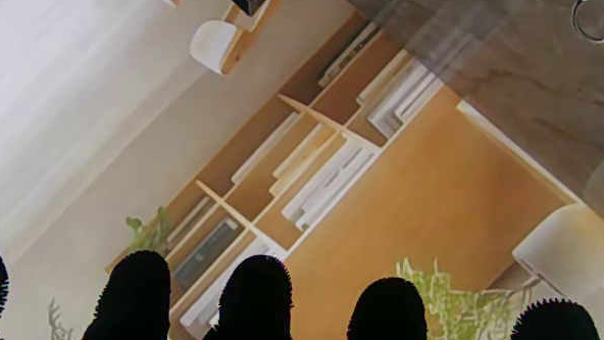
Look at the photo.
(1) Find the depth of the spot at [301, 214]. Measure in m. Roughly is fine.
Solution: 0.51
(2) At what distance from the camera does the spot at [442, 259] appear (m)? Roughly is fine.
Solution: 0.53
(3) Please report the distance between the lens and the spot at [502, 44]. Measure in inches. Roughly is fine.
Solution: 15
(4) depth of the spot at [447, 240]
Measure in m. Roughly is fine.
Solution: 0.53
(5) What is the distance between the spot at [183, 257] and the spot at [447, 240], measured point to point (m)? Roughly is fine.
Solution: 0.24
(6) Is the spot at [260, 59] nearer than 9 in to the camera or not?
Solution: no
